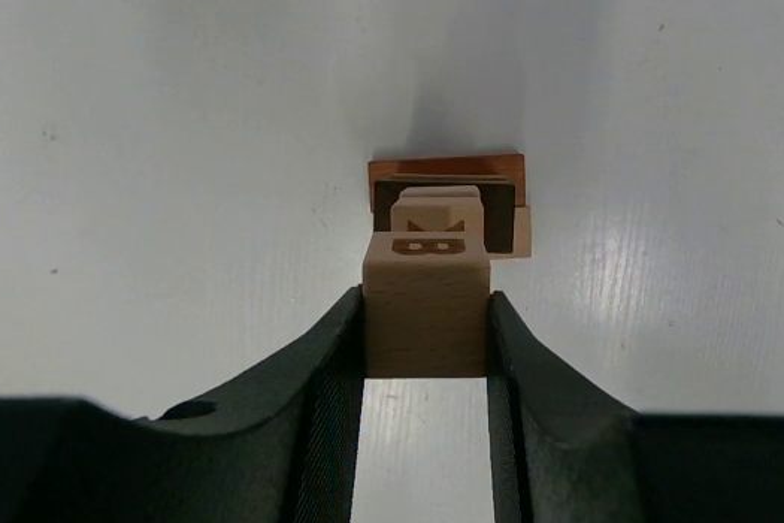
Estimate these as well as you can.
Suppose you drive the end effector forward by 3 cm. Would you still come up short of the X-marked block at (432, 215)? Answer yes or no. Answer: yes
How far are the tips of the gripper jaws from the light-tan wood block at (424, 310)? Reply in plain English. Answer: 1.2 cm away.
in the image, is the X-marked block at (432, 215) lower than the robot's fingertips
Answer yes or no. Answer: No.
